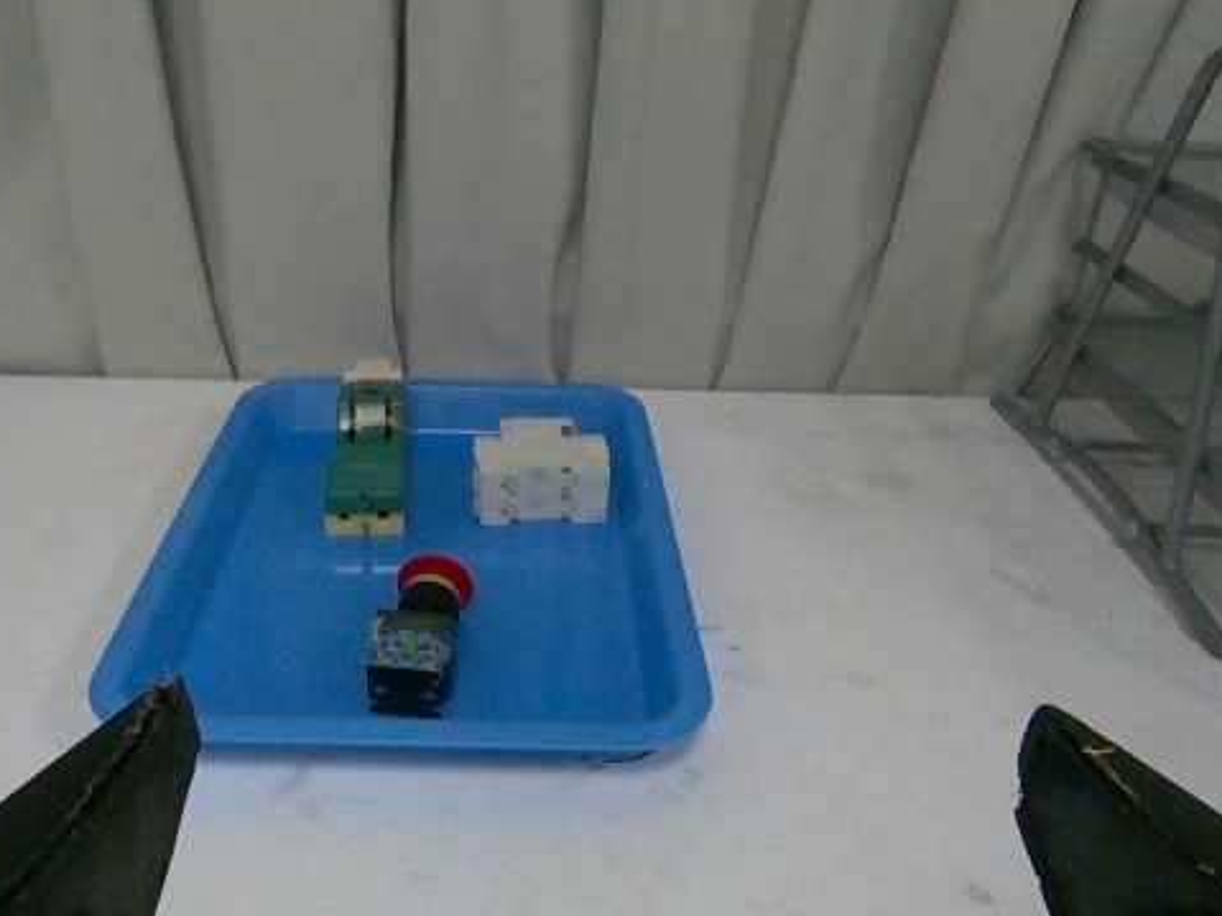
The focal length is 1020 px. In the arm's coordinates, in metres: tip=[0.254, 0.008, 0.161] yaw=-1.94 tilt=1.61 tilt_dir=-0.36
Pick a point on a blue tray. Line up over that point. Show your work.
Blue tray: pixel (654, 662)
Where the gripper would land: below the image
Offset right in the image: about 0.069 m
Offset up in the image: about 0.307 m
Image right, in the arm's axes = (cos(yaw), sin(yaw)) = (cos(-1.94), sin(-1.94)) = (-0.361, -0.933)
Image up, in the arm's axes = (-sin(yaw), cos(yaw)) = (0.933, -0.361)
Move = offset right * image right + offset up * image up = 0.069 * (-0.361, -0.933) + 0.307 * (0.933, -0.361) = (0.262, -0.175) m
New position = tip + move = (0.254, 0.008) + (0.262, -0.175) = (0.516, -0.167) m
Distance to move = sqrt(0.262^2 + (-0.175)^2) = 0.315 m
Lined up to begin with (within 0.02 m)? 0.315 >= 0.02, so no
